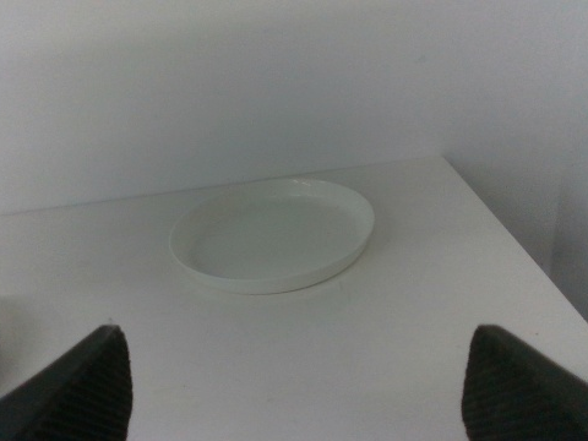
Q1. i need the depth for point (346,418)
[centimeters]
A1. The camera is separated from point (346,418) by 33.3 centimeters.

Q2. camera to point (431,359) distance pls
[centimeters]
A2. The depth of point (431,359) is 37.0 centimeters.

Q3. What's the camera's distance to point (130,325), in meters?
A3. The range from the camera to point (130,325) is 0.420 meters.

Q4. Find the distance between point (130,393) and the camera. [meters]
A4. In this image, the depth of point (130,393) is roughly 0.117 meters.

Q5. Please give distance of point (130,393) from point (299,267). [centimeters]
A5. Going straight from point (130,393) to point (299,267) covers 35.4 centimeters.

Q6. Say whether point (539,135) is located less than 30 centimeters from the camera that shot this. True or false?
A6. false

